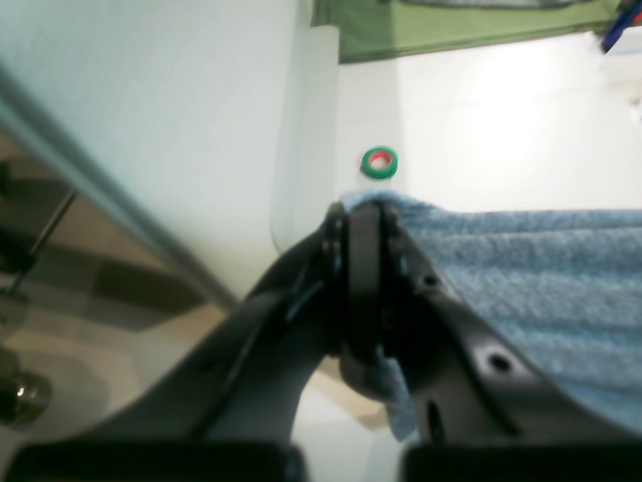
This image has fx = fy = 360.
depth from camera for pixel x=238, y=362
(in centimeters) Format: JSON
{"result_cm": 6.5}
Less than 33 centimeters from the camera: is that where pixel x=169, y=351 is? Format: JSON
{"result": false}
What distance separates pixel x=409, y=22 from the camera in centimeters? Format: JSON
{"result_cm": 73.9}
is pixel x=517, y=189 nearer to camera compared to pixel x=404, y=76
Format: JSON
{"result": true}
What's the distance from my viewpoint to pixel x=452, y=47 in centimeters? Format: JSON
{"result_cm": 67.0}
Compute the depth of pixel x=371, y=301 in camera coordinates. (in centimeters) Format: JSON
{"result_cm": 9.6}
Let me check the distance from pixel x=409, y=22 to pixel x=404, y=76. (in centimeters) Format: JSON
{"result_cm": 16.8}
